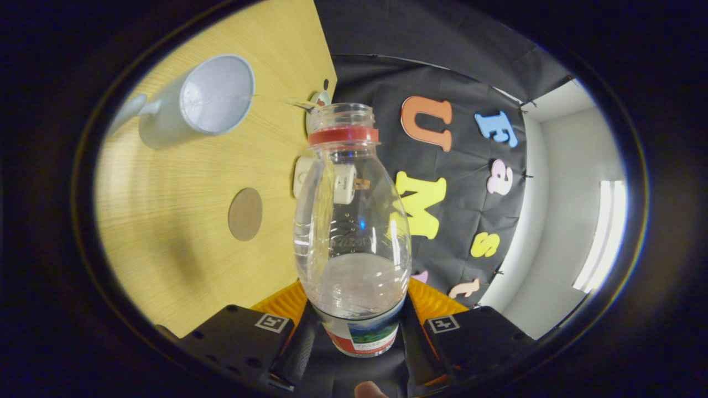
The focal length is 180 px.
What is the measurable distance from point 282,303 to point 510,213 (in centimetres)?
145.0

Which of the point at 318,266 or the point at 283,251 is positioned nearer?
the point at 318,266

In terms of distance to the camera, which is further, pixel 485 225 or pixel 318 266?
pixel 485 225

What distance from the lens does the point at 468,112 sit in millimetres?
812

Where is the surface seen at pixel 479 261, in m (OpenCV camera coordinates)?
(0.836, 0.446, 1.003)

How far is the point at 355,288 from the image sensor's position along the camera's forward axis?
3.36 inches

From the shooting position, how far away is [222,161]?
213mm

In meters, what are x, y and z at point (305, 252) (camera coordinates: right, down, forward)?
(-0.028, 0.027, 0.088)

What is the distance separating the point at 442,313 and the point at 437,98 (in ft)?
3.627

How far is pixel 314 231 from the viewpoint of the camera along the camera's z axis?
85mm

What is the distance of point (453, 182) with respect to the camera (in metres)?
0.873

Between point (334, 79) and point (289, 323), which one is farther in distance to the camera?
point (334, 79)

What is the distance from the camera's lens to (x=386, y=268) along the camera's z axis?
87 millimetres

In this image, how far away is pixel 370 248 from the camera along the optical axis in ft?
0.276

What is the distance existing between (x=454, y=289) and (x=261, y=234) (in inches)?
48.31

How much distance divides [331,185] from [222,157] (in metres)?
0.248

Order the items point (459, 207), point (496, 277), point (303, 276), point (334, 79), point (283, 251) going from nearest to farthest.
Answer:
point (303, 276) → point (283, 251) → point (334, 79) → point (459, 207) → point (496, 277)

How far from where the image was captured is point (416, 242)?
2.920 feet

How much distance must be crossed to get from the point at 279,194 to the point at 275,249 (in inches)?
6.12

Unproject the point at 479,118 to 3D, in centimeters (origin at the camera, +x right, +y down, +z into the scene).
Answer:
(75.4, -63.0, 82.7)

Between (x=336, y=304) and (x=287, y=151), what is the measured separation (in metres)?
0.442

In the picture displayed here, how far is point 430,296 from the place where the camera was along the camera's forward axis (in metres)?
0.101

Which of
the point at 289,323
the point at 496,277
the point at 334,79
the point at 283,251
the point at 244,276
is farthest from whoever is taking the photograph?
the point at 496,277
